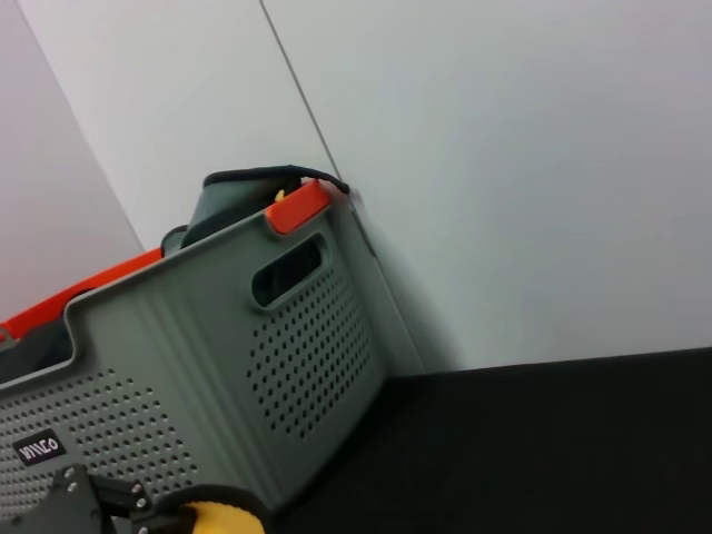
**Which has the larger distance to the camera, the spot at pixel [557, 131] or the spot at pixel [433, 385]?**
the spot at pixel [433, 385]

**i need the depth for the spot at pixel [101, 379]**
45.6 cm

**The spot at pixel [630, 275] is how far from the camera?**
48.5 cm

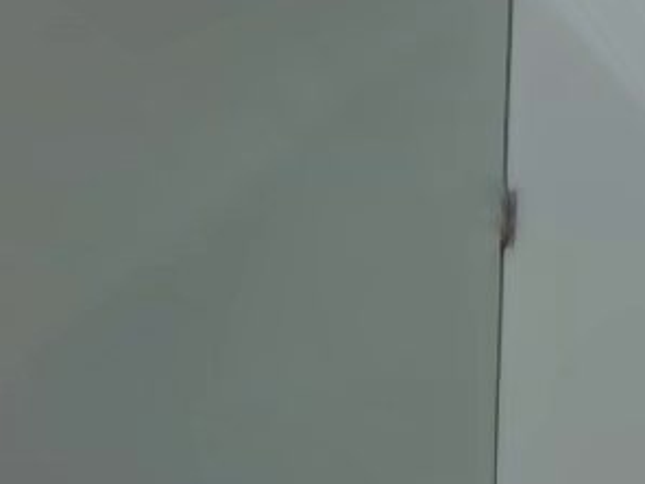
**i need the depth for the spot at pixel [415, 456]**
80.5 cm

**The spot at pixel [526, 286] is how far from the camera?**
86.3 cm

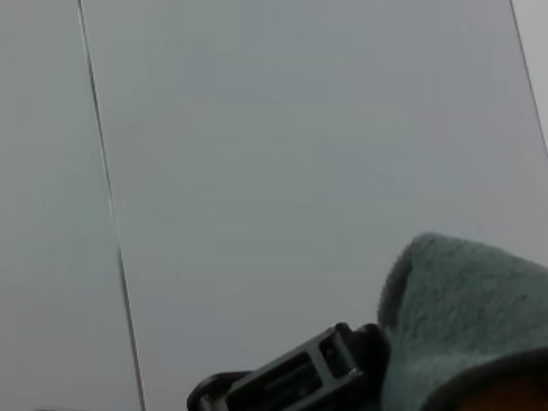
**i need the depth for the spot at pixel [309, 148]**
77.3 cm

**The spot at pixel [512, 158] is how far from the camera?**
83.8 cm

